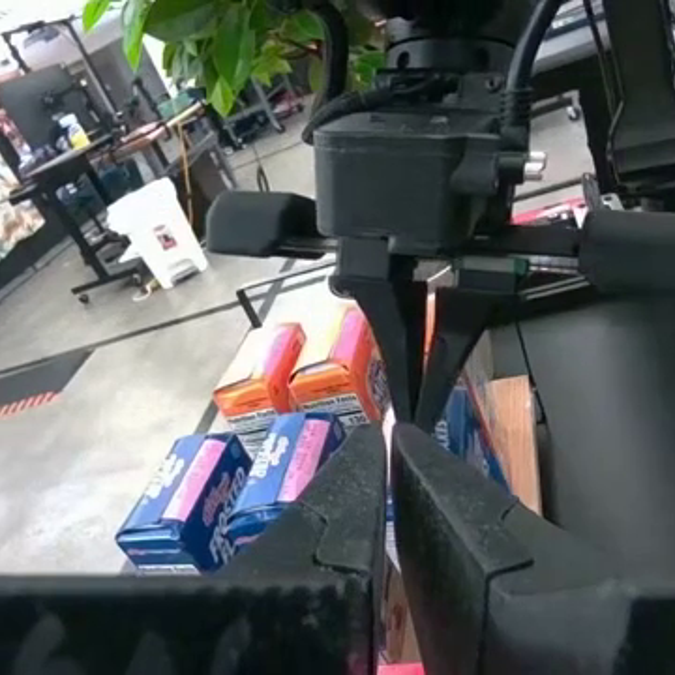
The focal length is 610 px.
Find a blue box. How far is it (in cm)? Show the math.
Pixel: (302, 441)
Opposite edges: (228, 530), (324, 412)
Span in the image = √((324 − 228)² + (530 − 412)²) = 152 px
True span ≈ 7.3 cm
Depth = focal length × true span / span in the image = 610 × 7.3 / 152 = 29.3 cm
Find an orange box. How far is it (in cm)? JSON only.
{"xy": [340, 383], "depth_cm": 35.2}
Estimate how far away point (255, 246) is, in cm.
24.6
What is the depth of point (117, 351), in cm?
345.8
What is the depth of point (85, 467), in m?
2.495
